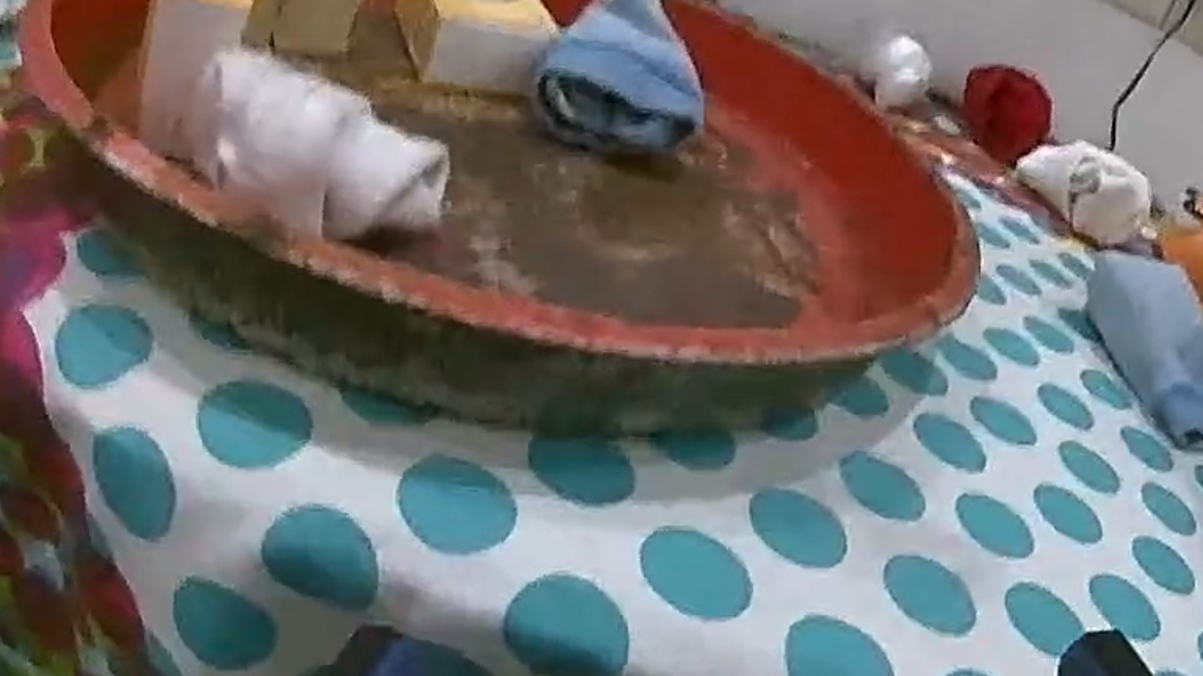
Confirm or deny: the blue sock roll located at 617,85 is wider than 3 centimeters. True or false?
true
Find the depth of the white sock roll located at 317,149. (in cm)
21.3 centimeters
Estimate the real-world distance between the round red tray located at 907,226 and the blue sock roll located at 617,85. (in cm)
11.7 centimeters
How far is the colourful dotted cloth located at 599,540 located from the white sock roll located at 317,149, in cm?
11.6 centimeters
